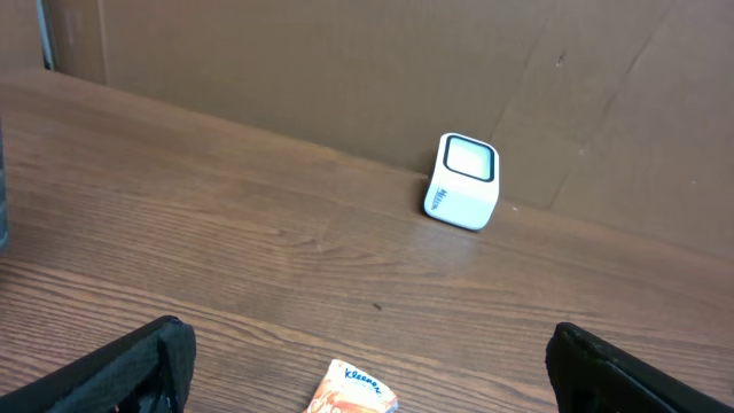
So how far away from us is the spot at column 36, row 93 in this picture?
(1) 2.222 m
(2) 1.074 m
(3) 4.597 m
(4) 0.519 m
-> (4)
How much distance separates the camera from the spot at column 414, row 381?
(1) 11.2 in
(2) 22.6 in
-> (1)
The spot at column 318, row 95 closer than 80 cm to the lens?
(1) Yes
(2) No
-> (1)
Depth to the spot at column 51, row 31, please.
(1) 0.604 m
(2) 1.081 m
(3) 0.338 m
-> (1)
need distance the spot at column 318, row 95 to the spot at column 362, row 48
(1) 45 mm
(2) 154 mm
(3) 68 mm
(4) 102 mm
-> (4)
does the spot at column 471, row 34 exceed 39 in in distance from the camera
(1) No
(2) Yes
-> (1)
